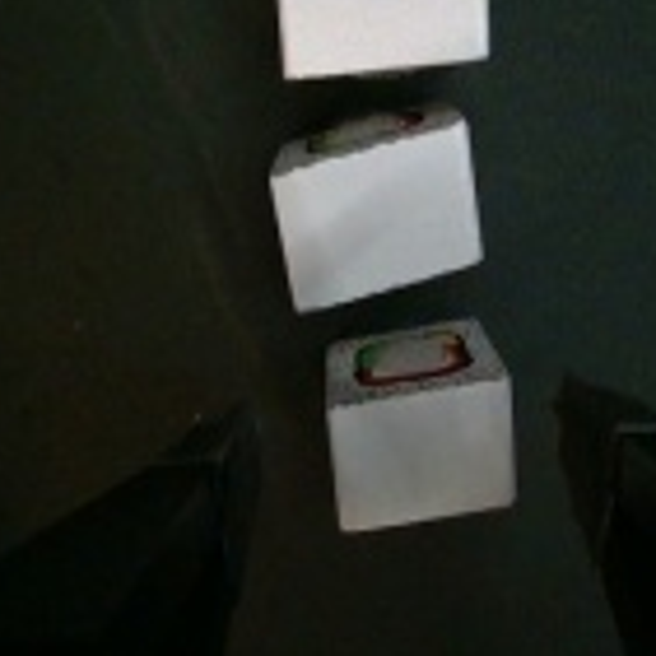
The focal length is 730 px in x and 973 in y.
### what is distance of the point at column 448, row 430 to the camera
Somewhere near 0.151 metres.

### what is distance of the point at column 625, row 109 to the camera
Somewhere near 0.168 metres.

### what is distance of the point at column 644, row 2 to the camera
Somewhere near 0.163 metres.

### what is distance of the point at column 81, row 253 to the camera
Somewhere near 0.174 metres.

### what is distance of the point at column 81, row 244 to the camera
Somewhere near 0.174 metres.

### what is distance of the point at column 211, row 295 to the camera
Somewhere near 0.177 metres.

